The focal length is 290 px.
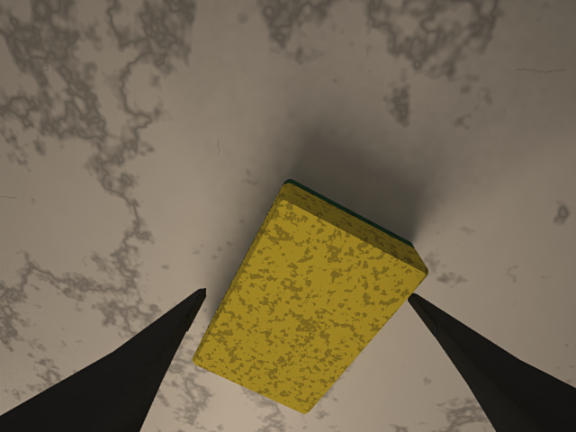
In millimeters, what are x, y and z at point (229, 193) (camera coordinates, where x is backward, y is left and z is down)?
(-144, 29, -11)

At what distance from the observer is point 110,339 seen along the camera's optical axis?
19.1cm

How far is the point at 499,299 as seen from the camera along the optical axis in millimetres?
150

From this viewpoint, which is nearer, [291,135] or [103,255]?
[291,135]

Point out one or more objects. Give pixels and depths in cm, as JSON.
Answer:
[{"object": "sponge", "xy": [307, 298], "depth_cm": 13.1}]

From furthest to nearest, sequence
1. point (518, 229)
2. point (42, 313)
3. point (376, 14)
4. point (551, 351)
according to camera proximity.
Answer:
1. point (42, 313)
2. point (551, 351)
3. point (518, 229)
4. point (376, 14)

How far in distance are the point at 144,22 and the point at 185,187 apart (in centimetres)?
7.1

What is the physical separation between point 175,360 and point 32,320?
0.319ft

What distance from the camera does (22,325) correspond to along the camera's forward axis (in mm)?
195

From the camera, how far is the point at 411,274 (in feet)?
0.398

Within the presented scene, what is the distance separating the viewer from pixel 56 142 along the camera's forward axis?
0.144 metres

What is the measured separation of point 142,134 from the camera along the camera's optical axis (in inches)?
5.42

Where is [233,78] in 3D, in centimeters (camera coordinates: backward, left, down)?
(-12.4, 2.3, -5.9)

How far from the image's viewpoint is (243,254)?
15.6 cm

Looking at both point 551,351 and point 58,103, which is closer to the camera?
point 58,103

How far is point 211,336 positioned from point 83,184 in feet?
0.336

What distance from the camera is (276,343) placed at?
14.3cm

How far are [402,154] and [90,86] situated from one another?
0.471 feet
